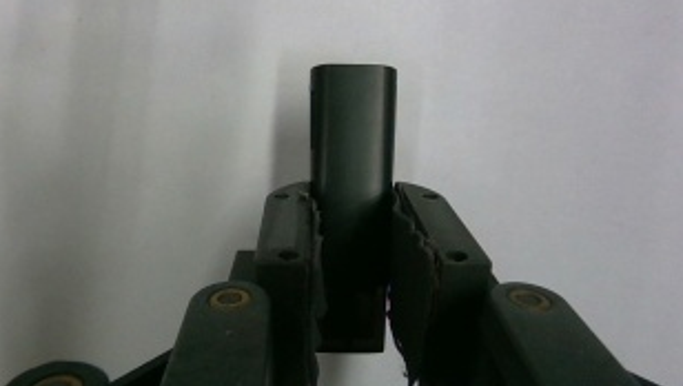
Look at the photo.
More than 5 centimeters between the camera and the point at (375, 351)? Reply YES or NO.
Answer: YES
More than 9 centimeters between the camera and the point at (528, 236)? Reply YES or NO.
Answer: YES
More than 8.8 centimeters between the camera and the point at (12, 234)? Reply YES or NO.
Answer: YES
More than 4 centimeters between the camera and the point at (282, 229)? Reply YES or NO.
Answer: YES
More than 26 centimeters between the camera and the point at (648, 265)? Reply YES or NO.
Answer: NO
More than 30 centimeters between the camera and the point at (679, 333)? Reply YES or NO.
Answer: NO
